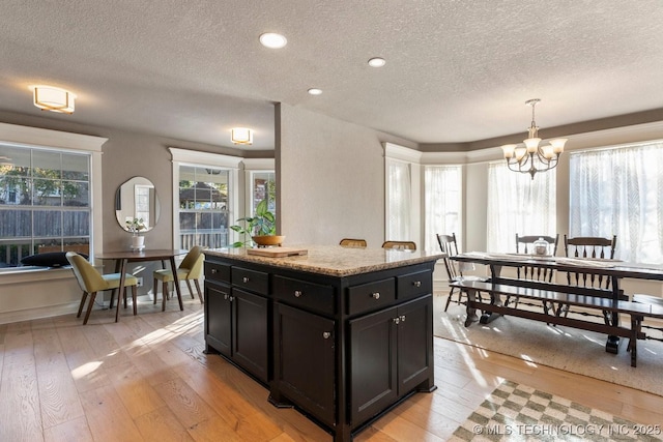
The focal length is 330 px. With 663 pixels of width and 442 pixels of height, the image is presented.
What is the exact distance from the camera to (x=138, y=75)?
2.84 metres

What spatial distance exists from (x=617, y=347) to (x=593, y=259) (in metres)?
0.95

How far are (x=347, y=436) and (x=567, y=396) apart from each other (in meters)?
1.57

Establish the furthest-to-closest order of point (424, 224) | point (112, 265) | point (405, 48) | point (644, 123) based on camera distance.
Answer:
point (424, 224), point (112, 265), point (644, 123), point (405, 48)

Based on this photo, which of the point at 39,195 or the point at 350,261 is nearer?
the point at 350,261

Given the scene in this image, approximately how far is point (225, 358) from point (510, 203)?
4.57 m

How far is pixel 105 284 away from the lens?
3854mm

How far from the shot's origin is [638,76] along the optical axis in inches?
114

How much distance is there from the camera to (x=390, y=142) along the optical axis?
4.97 metres

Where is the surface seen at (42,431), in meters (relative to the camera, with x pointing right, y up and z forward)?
(-1.64, -1.20, 1.85)

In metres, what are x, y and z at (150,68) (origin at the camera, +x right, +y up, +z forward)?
(-1.51, 1.28, 2.72)

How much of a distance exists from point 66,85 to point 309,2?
2618mm

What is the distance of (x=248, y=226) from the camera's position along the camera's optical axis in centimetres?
582

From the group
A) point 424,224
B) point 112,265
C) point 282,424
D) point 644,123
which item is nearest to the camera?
point 282,424

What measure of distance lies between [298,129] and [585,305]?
3.30 metres

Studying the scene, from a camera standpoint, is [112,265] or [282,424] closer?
[282,424]

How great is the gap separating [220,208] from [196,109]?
233cm

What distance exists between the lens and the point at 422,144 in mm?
5645

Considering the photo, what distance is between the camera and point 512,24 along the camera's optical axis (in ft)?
6.95

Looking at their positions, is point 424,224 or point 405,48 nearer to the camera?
point 405,48

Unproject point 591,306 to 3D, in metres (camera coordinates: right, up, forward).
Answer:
(2.29, -0.76, 2.86)

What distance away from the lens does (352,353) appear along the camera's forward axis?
172 cm

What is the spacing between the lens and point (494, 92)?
3.31m
